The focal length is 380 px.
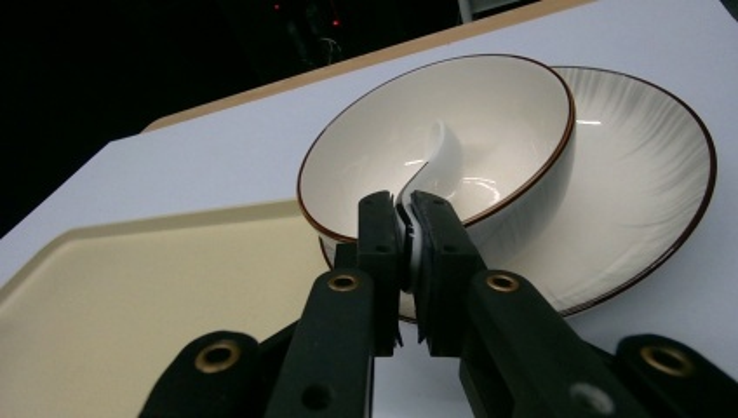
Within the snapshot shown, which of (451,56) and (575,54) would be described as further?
(451,56)

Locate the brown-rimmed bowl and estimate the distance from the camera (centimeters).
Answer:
[523,112], 16.8 centimeters

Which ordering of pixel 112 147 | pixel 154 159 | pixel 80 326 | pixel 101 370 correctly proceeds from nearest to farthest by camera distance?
pixel 101 370
pixel 80 326
pixel 154 159
pixel 112 147

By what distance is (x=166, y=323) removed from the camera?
24.8 centimetres

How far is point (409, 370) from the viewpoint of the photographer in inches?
6.46

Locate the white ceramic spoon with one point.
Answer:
(432,161)

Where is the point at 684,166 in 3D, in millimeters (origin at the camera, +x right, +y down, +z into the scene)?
(128, -17, 152)

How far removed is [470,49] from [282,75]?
1.40 metres

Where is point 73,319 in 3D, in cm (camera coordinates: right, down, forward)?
(-23.1, 8.7, 29.4)

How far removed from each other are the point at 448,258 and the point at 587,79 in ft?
0.61

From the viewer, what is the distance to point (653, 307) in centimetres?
14.6

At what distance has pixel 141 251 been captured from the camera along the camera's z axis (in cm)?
32.7

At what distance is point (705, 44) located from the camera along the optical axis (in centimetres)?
24.0

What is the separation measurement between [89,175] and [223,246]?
41.1 centimetres

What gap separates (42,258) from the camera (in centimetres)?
38.9

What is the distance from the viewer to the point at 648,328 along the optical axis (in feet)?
0.46

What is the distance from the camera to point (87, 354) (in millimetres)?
258

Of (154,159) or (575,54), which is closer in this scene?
(575,54)

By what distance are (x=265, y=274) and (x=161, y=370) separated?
3.14 inches
